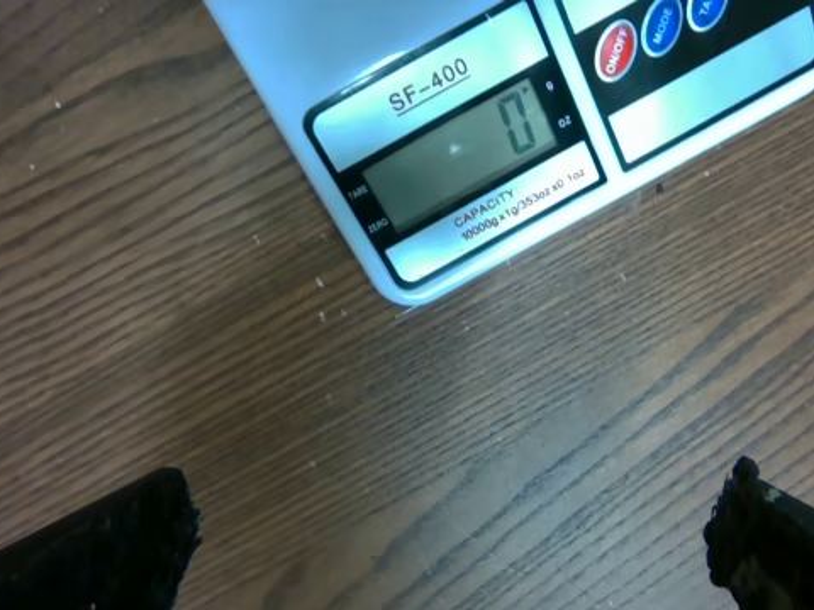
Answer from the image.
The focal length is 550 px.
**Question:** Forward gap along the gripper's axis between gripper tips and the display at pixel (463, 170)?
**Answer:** Around 82 millimeters forward.

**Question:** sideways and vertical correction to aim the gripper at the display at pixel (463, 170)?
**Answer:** It needs 0 millimeters to the right and 39 millimeters up.

